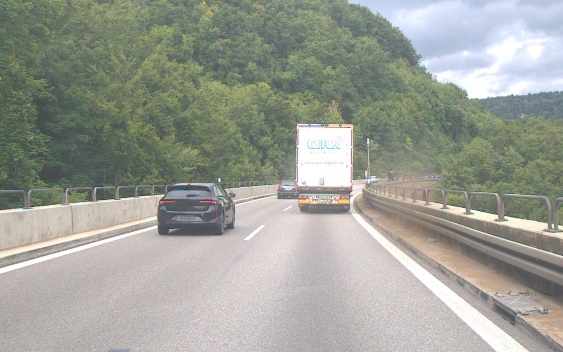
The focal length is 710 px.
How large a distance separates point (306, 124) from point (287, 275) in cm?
2038

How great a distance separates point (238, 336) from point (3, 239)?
28.4 feet

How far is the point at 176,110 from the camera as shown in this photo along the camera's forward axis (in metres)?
52.5

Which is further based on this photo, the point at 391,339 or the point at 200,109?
the point at 200,109

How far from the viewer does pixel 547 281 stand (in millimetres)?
8326

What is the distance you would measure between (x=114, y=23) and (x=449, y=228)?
1634 inches

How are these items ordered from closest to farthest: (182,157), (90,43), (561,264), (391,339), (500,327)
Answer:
(391,339) → (500,327) → (561,264) → (182,157) → (90,43)

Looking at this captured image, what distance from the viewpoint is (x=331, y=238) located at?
18224 mm

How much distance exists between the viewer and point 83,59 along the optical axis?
1779 inches

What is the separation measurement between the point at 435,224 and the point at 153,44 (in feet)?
129

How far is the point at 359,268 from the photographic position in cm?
1210

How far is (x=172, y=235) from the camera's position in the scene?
19.4 meters

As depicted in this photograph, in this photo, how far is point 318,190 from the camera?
34690 millimetres

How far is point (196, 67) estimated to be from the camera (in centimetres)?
6547

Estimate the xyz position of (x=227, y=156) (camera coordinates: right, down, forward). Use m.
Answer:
(-4.24, -1.45, 56.54)

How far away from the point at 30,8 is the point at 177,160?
1722cm

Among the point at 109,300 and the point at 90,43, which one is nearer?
the point at 109,300

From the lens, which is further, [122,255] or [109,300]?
[122,255]

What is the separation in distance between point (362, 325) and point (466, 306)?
69.2 inches

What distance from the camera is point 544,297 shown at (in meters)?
8.03

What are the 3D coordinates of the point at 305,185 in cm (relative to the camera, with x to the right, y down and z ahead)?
(107, 40, 3113)

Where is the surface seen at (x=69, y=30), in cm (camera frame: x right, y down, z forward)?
(-1440, -945, 4911)

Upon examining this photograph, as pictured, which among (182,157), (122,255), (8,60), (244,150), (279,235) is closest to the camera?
(122,255)
